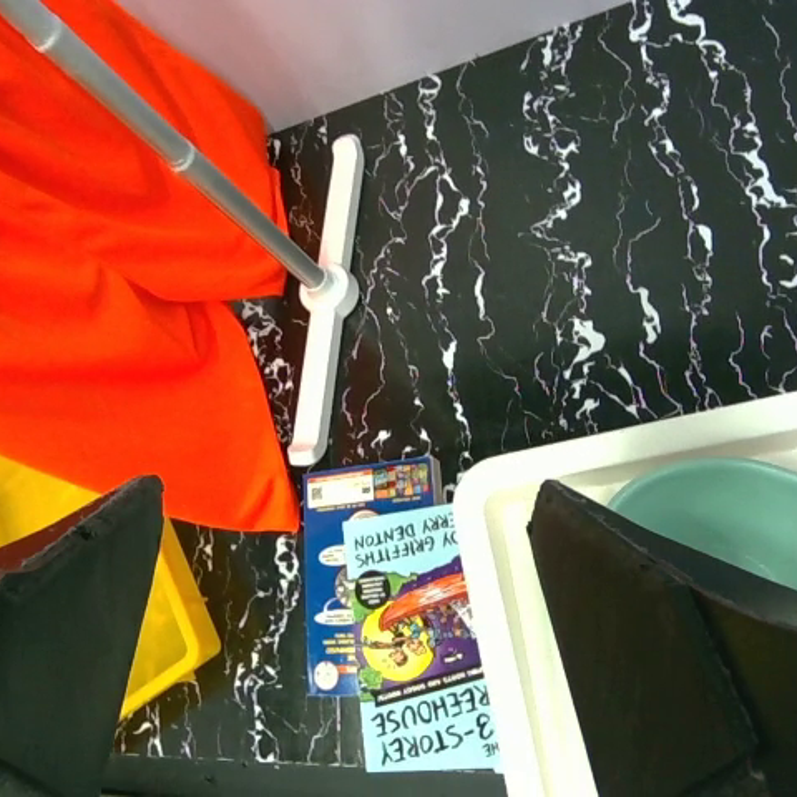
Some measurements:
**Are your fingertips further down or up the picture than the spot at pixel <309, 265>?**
The fingertips are further down in the picture.

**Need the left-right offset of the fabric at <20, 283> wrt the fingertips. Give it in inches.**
Looks like 9.5 inches left.

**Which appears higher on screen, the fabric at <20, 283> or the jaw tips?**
In the picture, the fabric at <20, 283> appears higher than the jaw tips.

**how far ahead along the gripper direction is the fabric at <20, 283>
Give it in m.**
The fabric at <20, 283> is 0.301 metres ahead.

